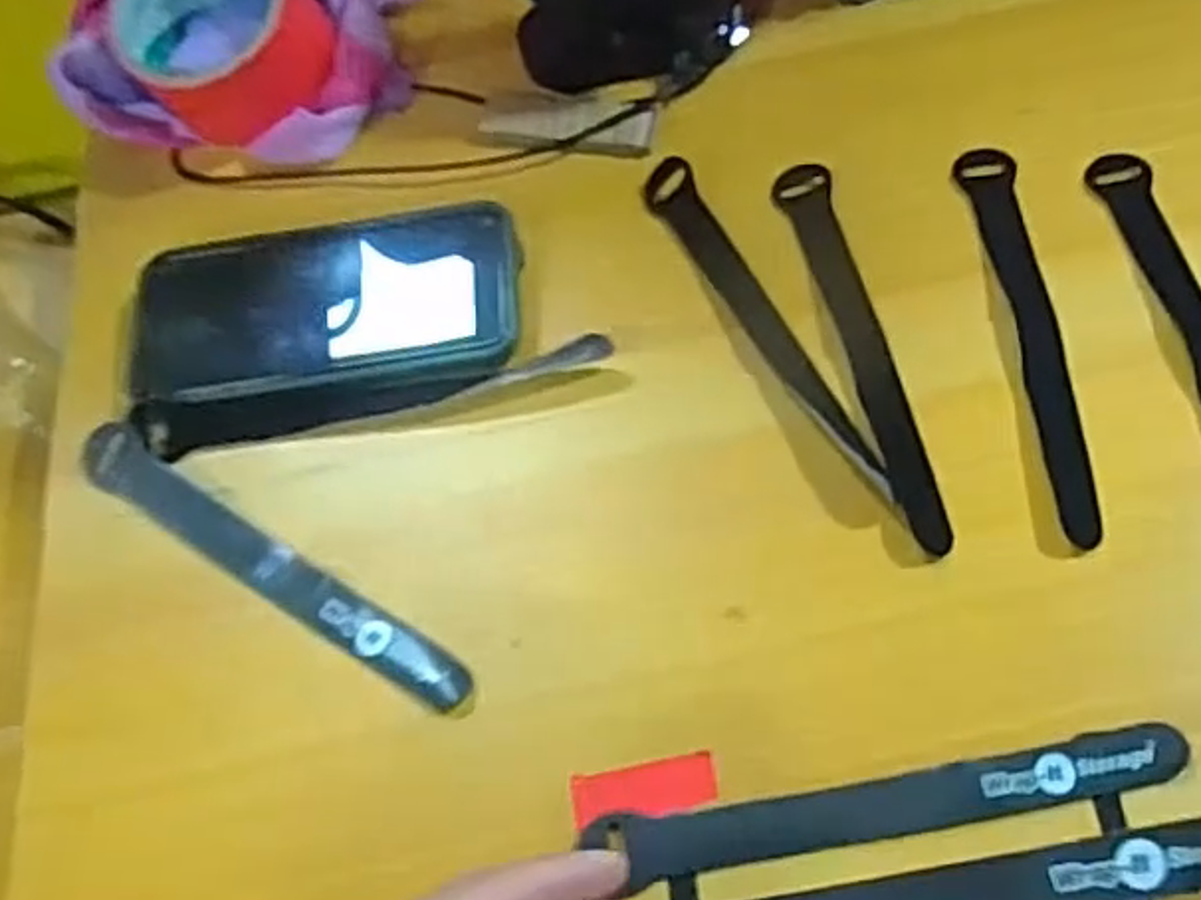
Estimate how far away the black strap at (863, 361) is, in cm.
44.5
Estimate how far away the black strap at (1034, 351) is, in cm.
44.2
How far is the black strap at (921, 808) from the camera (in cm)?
36.3
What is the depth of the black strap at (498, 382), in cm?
45.0
